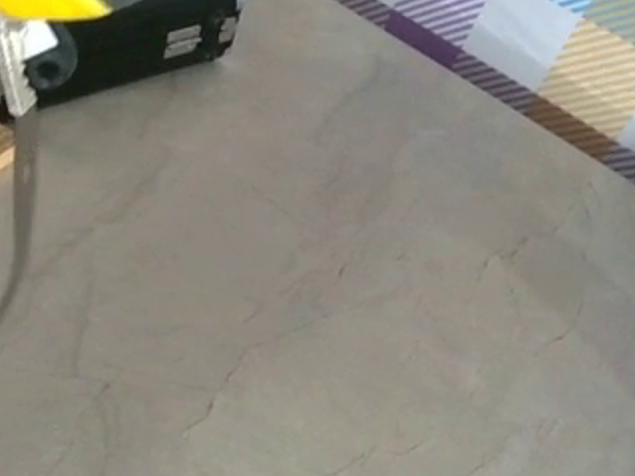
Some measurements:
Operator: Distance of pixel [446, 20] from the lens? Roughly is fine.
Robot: 821 mm
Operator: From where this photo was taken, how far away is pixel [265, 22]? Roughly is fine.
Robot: 713 mm
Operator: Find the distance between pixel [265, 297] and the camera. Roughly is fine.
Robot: 475 mm
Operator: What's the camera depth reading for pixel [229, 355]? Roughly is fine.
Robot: 438 mm
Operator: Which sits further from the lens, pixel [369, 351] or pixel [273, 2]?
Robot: pixel [273, 2]
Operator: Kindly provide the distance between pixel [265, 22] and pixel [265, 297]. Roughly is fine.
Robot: 335 mm
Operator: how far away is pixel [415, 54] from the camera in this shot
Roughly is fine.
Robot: 753 mm
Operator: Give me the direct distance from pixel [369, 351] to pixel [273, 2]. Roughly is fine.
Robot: 407 mm
